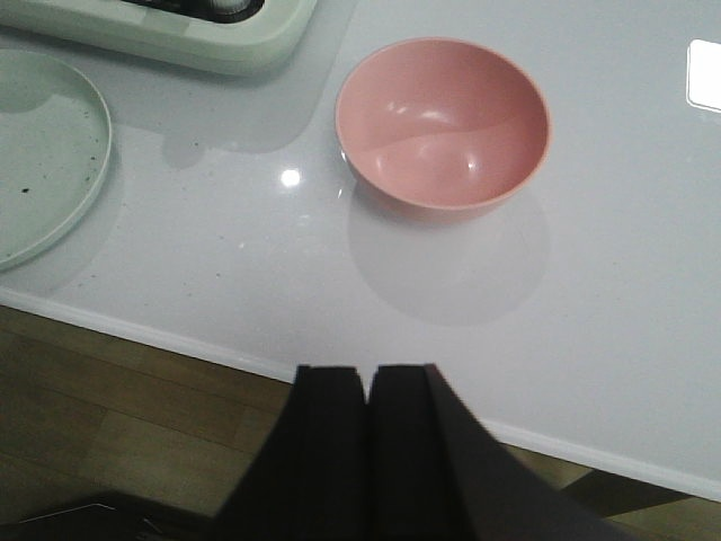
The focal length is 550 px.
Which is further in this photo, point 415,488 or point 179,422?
point 179,422

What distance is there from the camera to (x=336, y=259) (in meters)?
0.367

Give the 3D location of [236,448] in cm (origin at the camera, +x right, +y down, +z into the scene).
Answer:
(-23.0, 36.1, 105.8)

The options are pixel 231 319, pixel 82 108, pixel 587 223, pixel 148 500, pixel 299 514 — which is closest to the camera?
pixel 299 514

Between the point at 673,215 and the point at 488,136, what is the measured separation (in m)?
0.139

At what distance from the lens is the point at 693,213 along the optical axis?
0.388 metres

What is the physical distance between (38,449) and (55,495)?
9.5 centimetres

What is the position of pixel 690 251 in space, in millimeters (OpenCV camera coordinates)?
(223, -4, 375)

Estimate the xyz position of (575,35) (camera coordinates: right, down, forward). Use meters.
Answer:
(0.180, -0.183, 0.462)

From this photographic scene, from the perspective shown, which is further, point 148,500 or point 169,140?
point 148,500

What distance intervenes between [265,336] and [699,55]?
0.413m

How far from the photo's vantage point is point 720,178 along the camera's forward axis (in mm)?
402

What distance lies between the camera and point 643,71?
446 mm

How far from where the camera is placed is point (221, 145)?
404mm

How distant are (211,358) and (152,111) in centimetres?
19.7

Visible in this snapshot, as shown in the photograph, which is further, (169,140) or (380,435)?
(169,140)

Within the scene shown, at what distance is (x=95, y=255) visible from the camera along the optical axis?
0.361 metres

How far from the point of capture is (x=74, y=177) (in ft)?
1.249

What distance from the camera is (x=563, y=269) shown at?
0.367 m

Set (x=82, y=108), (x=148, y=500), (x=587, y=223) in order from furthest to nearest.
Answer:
(x=148, y=500) → (x=82, y=108) → (x=587, y=223)

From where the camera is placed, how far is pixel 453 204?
1.210 feet

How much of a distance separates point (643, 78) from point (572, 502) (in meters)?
0.456

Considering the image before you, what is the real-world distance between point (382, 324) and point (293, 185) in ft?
0.391
